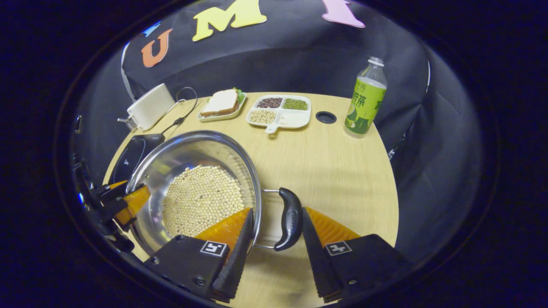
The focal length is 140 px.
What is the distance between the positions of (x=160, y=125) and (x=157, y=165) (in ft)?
1.239

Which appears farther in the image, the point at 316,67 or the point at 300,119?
the point at 316,67

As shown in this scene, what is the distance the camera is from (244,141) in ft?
0.997

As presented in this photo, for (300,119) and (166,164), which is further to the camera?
(300,119)

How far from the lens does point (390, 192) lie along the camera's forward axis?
0.181m

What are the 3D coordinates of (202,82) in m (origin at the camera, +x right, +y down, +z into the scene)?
(-0.365, -0.425, 0.524)

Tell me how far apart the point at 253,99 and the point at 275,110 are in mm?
142

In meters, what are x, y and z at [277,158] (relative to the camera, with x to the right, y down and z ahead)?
(0.004, 0.002, 0.262)

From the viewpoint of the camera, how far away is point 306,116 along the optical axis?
1.042 ft

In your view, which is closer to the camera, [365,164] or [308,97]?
[365,164]

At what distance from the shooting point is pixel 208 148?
0.213m

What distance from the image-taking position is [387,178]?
200 millimetres

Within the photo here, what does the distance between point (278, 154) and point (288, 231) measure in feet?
0.573

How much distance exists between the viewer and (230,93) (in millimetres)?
399

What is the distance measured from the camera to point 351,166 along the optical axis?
229mm

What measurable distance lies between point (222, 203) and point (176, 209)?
103mm

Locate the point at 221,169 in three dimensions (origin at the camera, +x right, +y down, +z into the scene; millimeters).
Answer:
(-94, 23, 229)

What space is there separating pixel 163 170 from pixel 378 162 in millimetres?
433

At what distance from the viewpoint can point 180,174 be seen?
0.227 m

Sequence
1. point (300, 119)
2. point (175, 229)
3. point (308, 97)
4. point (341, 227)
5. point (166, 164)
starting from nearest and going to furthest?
point (341, 227) < point (175, 229) < point (166, 164) < point (300, 119) < point (308, 97)

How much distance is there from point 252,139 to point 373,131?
299 mm

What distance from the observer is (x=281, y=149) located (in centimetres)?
27.4

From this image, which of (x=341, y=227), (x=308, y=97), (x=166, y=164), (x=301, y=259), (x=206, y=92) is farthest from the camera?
(x=206, y=92)
